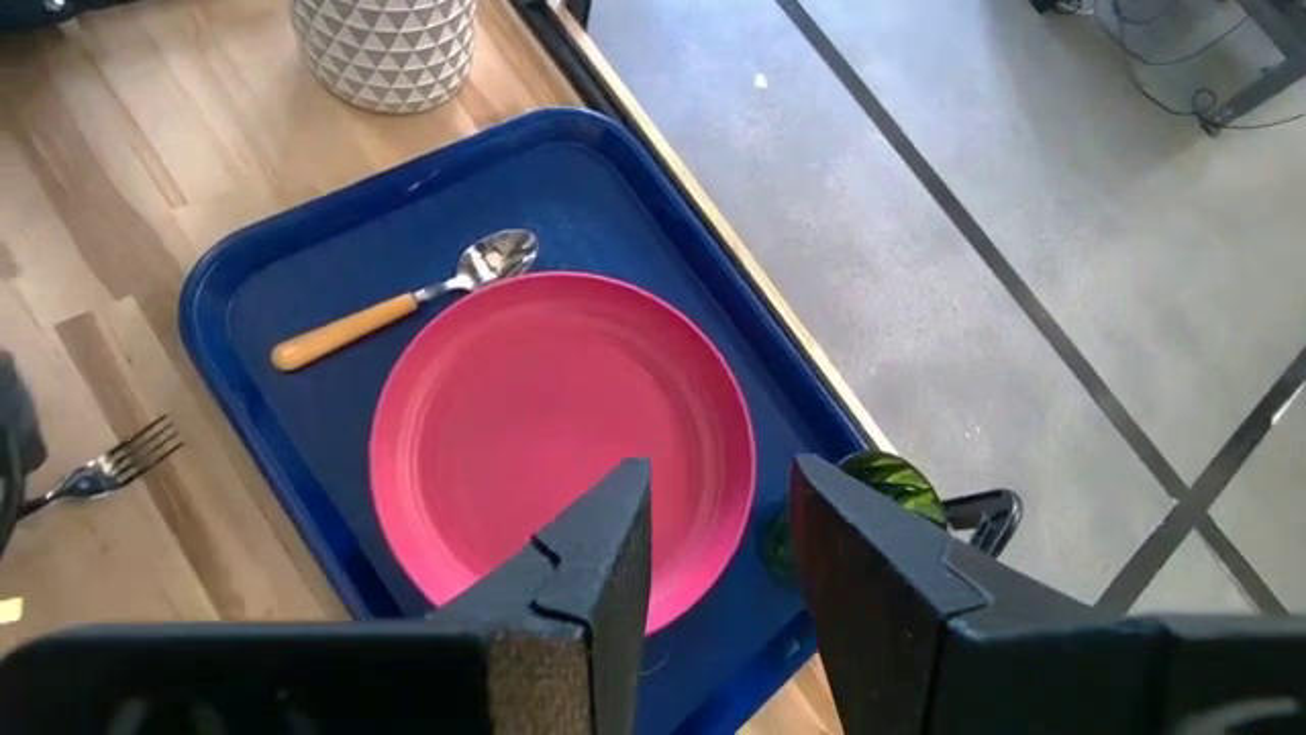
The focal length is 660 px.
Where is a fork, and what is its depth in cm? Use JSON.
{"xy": [147, 448], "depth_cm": 40.0}
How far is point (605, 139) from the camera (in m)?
0.553
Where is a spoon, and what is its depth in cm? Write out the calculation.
Location: (496, 258)
Edges: (273, 353), (537, 240)
Span in pixels = √((537 - 273)² + (353 - 240)²) = 287 px
Actual span ≈ 19.3 cm
Depth = focal length · actual span / span in pixels = 660 · 19.3 / 287 = 44.4 cm
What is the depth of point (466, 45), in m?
0.505
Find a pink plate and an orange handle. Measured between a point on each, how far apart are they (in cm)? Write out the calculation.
Pink plate: at (560, 378), depth ≈ 47.6 cm
Orange handle: at (333, 335), depth ≈ 44.2 cm
Gap across the image ≈ 15.0 cm
Depth gap = 47.6 - 44.2 = 3.4 cm
Straight-line distance = √(gap across the image² + depth gap²) = √(15.0² + 3.4²) = 15.4 cm
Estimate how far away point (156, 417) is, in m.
0.407
